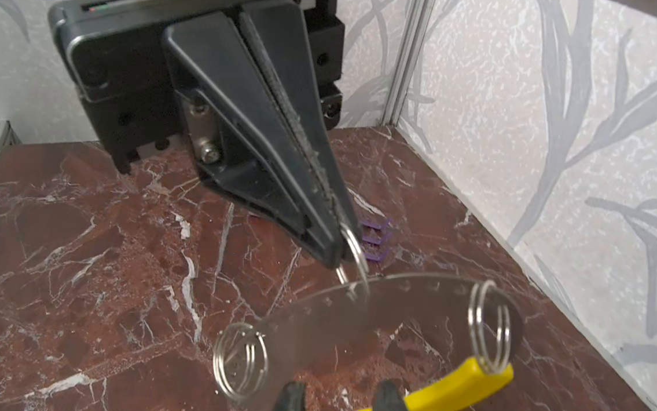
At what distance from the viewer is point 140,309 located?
445mm

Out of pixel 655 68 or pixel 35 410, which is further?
pixel 655 68

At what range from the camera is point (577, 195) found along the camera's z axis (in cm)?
55.6

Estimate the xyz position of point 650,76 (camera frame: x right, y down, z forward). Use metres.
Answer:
(0.388, -0.146, 0.454)

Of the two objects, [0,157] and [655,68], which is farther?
[0,157]

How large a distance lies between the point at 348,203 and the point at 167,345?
38.0 cm

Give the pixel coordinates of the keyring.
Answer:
(355, 250)

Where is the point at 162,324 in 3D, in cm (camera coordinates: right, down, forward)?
(-17.9, 11.9, 43.6)

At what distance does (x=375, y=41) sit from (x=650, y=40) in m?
0.473

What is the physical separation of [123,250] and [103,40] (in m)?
0.441

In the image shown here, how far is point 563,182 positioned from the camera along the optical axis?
57.3 cm

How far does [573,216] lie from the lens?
22.23 inches

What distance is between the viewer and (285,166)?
0.359ft

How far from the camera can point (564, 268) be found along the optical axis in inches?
23.17

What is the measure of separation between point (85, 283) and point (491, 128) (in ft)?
2.092

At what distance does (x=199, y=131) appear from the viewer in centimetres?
14.2

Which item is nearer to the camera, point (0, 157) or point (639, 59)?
point (639, 59)

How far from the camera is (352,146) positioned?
77.4 cm
